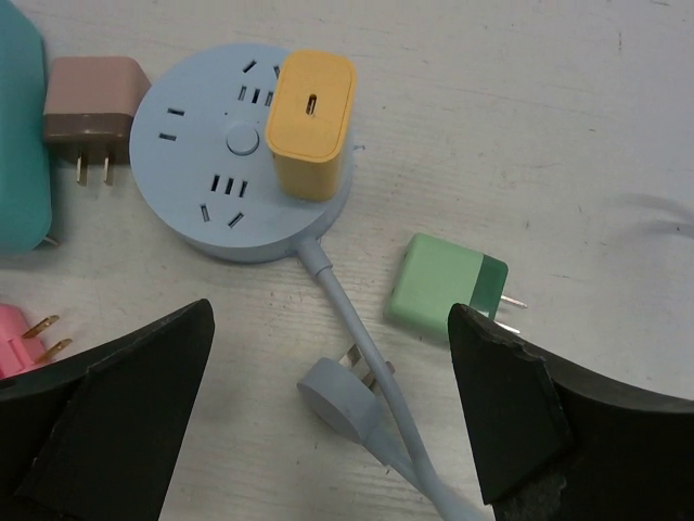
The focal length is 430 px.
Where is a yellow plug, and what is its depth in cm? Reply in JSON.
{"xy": [307, 127], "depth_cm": 14.6}
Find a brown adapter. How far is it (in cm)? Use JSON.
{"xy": [94, 94], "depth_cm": 19.2}
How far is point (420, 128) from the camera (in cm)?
22.5
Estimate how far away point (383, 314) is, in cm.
20.5
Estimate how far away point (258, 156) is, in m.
0.187
